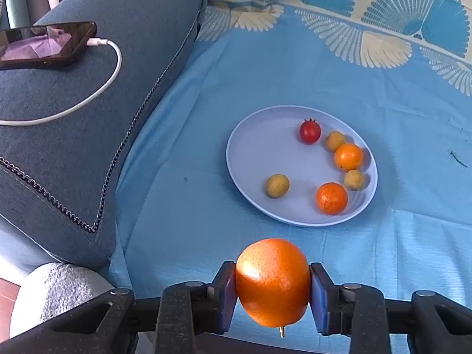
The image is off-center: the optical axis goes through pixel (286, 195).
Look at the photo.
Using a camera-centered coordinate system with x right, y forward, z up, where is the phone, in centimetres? [-25.6, 27.9, 15.6]
